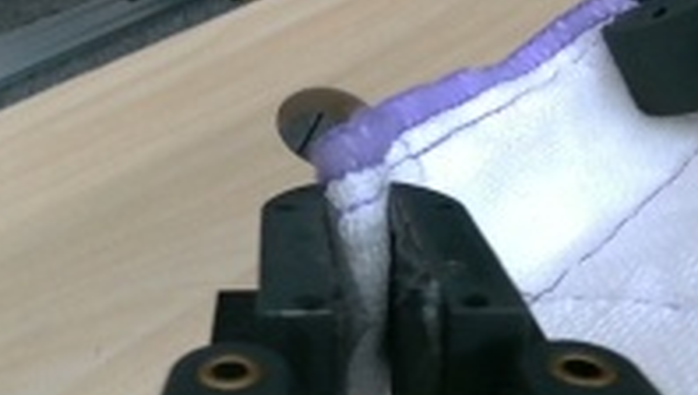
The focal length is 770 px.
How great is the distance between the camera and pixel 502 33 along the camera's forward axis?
0.415m

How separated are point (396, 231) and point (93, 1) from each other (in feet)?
4.173

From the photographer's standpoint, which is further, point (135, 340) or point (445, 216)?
point (135, 340)

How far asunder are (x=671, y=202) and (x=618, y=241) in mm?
16

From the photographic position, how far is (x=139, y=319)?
0.872 ft

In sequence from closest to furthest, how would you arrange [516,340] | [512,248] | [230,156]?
[516,340], [512,248], [230,156]

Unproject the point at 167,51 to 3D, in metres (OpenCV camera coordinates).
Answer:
(-0.085, -0.068, 0.350)

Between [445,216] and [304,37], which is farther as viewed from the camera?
[304,37]

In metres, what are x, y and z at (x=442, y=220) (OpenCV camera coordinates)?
(0.011, 0.003, 0.094)

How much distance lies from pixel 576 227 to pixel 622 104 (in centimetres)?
3.0

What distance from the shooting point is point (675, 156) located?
0.153 m

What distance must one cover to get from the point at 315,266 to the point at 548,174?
0.061 meters

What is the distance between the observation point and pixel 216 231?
11.65 inches

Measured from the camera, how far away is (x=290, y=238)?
9.0 cm

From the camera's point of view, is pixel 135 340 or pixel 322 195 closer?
pixel 322 195

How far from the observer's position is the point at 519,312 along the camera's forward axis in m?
0.075

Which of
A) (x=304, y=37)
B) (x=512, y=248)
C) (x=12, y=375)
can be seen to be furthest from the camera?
(x=304, y=37)

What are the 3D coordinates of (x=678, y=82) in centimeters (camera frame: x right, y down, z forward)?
(6.1, -2.1, 14.6)

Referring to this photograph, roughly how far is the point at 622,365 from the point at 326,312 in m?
0.027

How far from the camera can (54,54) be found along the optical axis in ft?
3.782

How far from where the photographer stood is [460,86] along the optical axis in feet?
0.401

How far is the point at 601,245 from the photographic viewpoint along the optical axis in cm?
13.6
